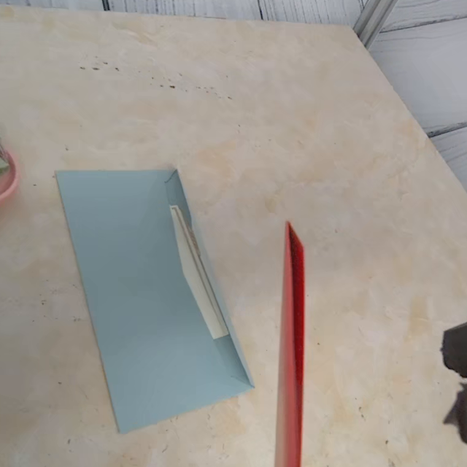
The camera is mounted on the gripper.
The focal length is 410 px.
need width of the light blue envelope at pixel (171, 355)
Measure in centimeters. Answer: 10.7cm
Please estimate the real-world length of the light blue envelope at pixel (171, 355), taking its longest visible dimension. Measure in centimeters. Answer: 21.4cm
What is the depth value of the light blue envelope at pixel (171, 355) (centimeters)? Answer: 33.0cm
